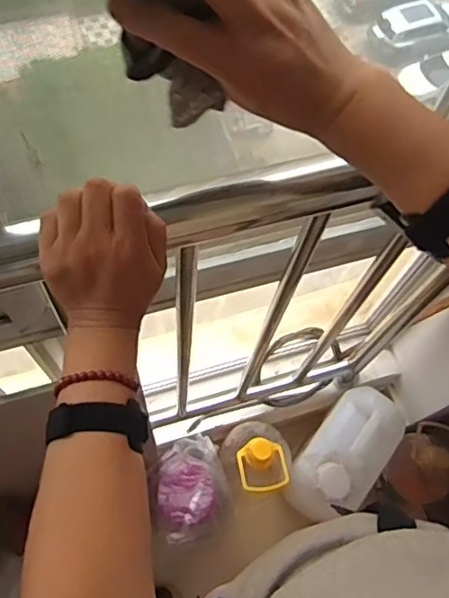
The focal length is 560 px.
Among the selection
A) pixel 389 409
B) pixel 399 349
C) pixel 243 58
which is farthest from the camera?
pixel 399 349

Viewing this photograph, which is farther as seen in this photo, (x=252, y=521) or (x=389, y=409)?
(x=252, y=521)

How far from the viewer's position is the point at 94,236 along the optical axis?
1.277ft

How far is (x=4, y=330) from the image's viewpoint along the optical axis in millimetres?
653

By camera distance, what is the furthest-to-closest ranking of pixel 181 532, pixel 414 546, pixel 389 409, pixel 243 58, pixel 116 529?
1. pixel 389 409
2. pixel 181 532
3. pixel 414 546
4. pixel 116 529
5. pixel 243 58

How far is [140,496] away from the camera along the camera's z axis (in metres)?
0.367

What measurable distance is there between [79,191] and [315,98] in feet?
0.568

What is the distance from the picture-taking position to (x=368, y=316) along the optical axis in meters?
1.280

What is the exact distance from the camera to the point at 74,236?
1.280 feet

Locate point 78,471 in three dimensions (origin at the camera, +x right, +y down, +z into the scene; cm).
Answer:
(-9.1, 10.7, 34.9)

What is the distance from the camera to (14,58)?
353 mm

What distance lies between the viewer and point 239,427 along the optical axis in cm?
119.0

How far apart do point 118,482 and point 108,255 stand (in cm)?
15.1

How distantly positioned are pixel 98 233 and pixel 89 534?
19.3 centimetres

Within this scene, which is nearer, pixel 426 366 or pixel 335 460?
pixel 335 460

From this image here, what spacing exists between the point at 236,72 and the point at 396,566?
13.59 inches

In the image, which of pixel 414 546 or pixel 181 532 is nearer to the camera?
pixel 414 546

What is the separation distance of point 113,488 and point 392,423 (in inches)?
36.80

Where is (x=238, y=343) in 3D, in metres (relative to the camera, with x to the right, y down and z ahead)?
(0.031, 0.098, 1.240)

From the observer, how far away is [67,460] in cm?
35.8

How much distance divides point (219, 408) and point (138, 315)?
2.495ft

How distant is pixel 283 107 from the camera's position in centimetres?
33.9

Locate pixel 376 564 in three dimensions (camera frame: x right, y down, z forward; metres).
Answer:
(0.107, 0.187, 0.405)
